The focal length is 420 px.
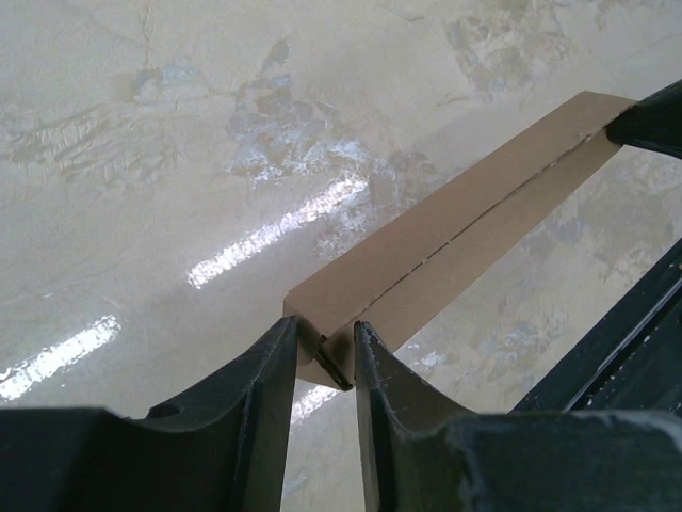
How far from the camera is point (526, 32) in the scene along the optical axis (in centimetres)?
39.8

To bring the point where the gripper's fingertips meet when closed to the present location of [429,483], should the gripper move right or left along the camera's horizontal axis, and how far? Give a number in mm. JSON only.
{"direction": "right", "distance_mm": 17}

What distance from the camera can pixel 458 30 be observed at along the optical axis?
372 mm

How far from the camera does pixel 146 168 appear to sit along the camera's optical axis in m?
0.272

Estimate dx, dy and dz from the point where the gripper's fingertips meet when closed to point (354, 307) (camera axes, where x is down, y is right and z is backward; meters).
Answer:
(-0.007, 0.011, -0.002)

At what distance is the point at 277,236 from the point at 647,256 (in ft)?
1.167

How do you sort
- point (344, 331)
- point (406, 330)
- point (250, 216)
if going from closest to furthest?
point (344, 331) < point (406, 330) < point (250, 216)

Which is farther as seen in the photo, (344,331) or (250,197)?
(250,197)

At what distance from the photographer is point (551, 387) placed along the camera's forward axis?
1.113 ft

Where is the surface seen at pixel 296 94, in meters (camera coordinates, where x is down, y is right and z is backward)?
(-0.125, -0.039, -0.313)

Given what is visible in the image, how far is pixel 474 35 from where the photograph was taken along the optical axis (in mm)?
377

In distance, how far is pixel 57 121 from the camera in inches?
10.23

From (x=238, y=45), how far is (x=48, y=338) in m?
0.234

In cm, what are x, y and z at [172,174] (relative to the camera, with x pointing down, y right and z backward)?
(-5.7, -11.7, -27.6)

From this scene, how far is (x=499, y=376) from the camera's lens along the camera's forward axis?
12.83 inches

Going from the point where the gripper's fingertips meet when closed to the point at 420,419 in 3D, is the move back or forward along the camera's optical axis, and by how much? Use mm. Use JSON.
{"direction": "back", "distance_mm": 81}

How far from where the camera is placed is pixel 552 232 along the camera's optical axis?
1.200 feet

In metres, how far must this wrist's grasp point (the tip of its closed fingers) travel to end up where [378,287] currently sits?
0.026

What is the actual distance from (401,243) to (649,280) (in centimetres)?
34.6

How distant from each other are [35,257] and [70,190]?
0.045 m

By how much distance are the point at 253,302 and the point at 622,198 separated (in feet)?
1.192

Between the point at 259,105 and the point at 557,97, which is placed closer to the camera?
the point at 259,105

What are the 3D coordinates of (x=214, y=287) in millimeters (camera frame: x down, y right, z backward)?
(18, -87, -272)

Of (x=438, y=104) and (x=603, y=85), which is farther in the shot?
(x=603, y=85)

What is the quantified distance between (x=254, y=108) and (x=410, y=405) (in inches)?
10.85

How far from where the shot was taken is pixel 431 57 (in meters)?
0.358

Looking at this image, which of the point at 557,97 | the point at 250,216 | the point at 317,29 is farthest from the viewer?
the point at 557,97
